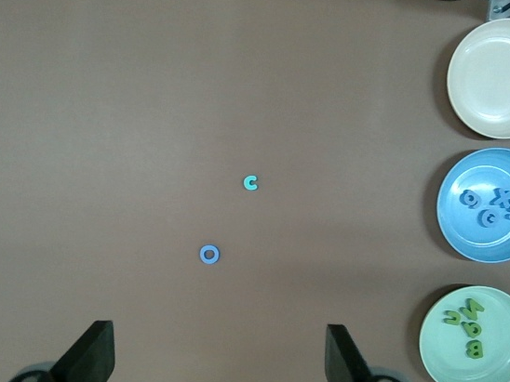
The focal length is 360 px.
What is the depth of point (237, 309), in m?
0.64
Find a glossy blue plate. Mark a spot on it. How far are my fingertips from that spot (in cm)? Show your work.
Where the fingertips would meet: at (220, 341), depth ≈ 16.4 cm
Glossy blue plate: at (487, 204), depth ≈ 63.8 cm
Ahead = object depth - fingertip depth = 63.8 - 16.4 = 47.4 cm
Right of the fingertips ≈ 44.6 cm
Down from the fingertips ≈ -6.5 cm
Straight-line distance = sqrt(ahead^2 + right^2 + down^2) = sqrt(47.4^2 + 44.6^2 + (-6.5)^2) = 65.4 cm
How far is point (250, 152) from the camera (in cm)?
62.6
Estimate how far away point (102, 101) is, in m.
0.61
